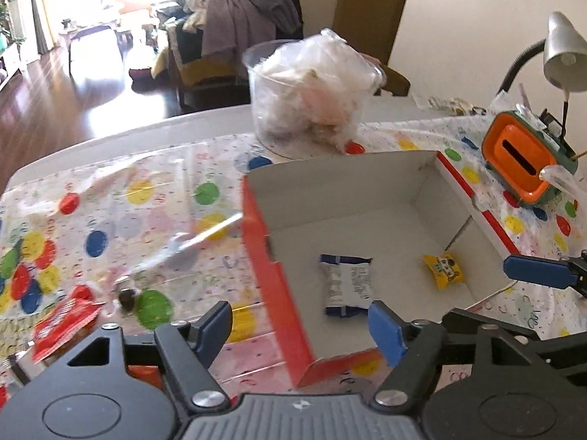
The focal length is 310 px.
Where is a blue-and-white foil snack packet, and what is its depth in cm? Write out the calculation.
Location: (348, 284)
Edge pixels: (326, 286), (371, 284)
Size in the image = √((371 - 326)² + (286 - 284)²) = 45 px
True size ≈ 5.4 cm
Distance = focal length · true size / size in the image = 310 · 5.4 / 45 = 37.2 cm
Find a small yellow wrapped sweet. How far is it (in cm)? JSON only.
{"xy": [444, 272], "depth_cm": 37.8}
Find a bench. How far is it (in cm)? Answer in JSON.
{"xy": [108, 221], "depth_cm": 38.9}
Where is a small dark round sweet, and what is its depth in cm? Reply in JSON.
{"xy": [127, 297], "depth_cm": 31.9}
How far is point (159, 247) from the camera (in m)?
0.38
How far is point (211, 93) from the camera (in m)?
1.91
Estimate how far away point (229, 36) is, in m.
1.51
